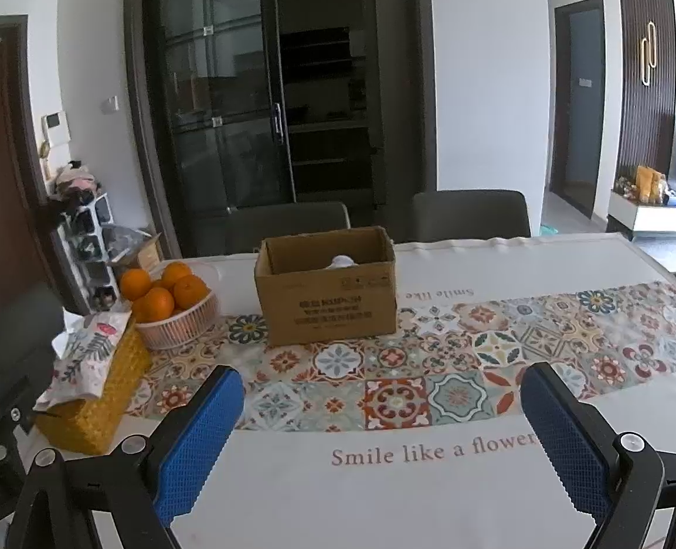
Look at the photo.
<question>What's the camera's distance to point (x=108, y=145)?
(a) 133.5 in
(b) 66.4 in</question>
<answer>(b) 66.4 in</answer>
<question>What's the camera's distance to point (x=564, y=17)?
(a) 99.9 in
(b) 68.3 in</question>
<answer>(a) 99.9 in</answer>
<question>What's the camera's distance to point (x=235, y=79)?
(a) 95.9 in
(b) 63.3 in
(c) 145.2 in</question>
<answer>(b) 63.3 in</answer>
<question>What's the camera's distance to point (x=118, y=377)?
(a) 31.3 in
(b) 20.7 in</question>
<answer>(b) 20.7 in</answer>
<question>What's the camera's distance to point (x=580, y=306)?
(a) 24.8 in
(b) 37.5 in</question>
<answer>(a) 24.8 in</answer>
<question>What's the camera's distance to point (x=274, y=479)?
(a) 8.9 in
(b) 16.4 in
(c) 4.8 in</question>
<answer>(b) 16.4 in</answer>
